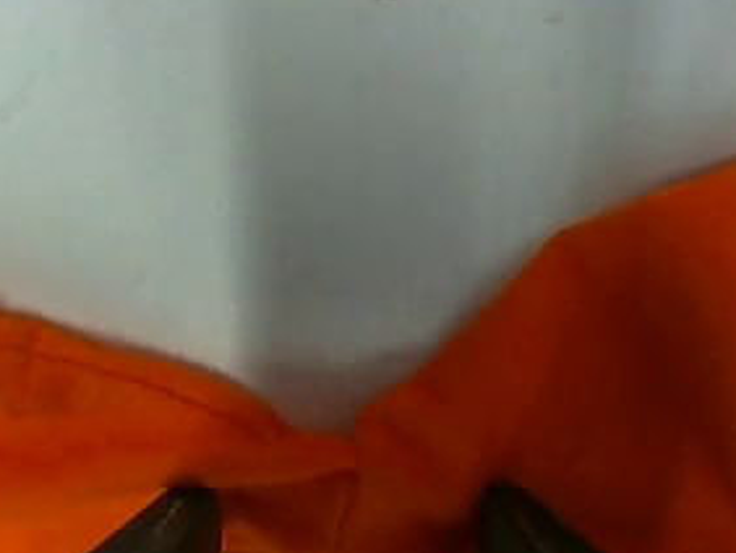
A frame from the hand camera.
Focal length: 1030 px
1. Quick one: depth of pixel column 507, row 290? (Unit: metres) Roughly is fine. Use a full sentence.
In this image, the depth of pixel column 507, row 290 is roughly 0.13 metres.
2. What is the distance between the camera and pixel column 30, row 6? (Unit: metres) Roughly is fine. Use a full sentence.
Pixel column 30, row 6 has a depth from the camera of 0.11 metres.
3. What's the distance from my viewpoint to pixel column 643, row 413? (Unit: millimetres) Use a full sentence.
The estimated depth of pixel column 643, row 413 from the camera is 129 millimetres.
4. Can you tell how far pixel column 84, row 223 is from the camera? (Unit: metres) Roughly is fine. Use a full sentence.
The camera is separated from pixel column 84, row 223 by 0.13 metres.
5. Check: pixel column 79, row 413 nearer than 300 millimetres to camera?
Yes.
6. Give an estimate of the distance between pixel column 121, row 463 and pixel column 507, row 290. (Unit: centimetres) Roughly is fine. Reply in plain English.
Straight-line distance, pixel column 121, row 463 to pixel column 507, row 290: 6 centimetres.
